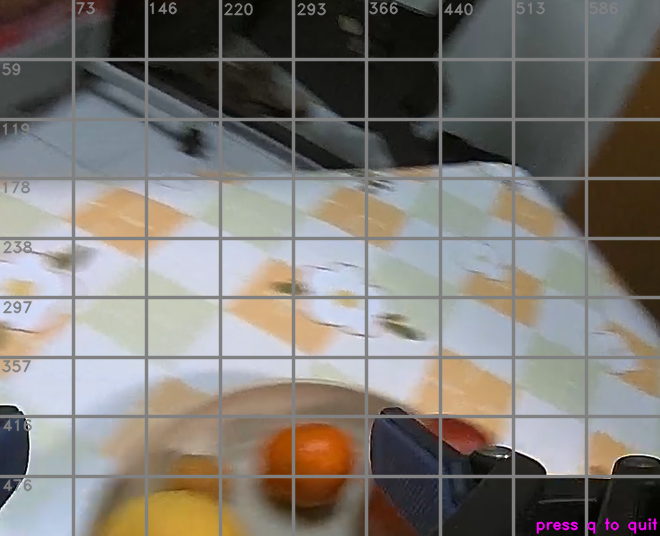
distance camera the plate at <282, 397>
Maybe 28.5 cm.
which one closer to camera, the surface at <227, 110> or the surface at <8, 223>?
The surface at <8, 223>, by the look of it.
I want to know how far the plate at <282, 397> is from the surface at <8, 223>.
~18.3 cm
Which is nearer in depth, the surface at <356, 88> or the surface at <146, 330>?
That's the surface at <146, 330>.
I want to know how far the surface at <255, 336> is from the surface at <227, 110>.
Roughly 106.9 cm in a straight line.
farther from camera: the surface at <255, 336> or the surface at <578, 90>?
That's the surface at <578, 90>.
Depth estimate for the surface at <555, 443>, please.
Its depth is about 35.1 cm.
